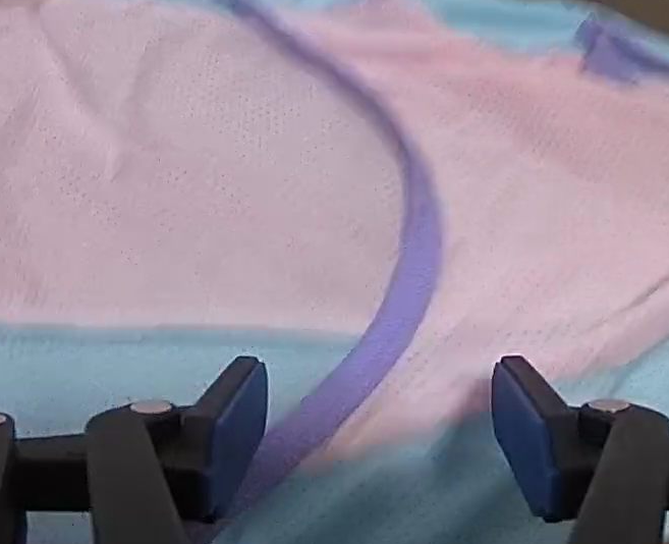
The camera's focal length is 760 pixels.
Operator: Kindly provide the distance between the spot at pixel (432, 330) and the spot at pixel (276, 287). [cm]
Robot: About 4.3 cm
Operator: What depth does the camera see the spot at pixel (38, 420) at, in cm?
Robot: About 16.9 cm
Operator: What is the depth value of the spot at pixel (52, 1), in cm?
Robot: About 28.8 cm
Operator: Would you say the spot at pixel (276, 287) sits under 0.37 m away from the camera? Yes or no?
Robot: Yes
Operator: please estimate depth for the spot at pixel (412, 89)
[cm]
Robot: About 27.3 cm
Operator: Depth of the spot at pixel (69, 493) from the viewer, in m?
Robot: About 0.095 m
